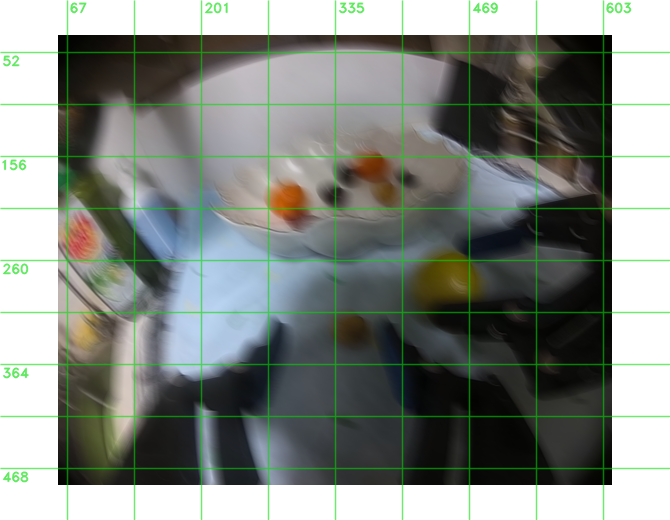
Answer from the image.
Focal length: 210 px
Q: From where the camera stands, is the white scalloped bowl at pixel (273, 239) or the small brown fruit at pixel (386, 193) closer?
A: the white scalloped bowl
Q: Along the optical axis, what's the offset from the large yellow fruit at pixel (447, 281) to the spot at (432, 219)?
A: 9.6 centimeters
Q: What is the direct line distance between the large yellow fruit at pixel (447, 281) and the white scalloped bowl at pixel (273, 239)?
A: 11.9 centimeters
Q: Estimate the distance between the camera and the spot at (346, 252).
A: 16.0 centimeters
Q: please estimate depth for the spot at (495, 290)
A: 13.2 centimeters
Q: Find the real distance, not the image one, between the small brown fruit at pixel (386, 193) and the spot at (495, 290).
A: 14.8 centimeters
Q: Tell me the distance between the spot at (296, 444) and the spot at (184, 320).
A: 16.0 centimeters
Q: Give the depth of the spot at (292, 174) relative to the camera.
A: 30.2 centimeters
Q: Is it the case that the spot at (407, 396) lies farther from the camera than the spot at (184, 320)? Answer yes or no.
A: no
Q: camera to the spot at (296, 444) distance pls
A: 9.3 centimeters
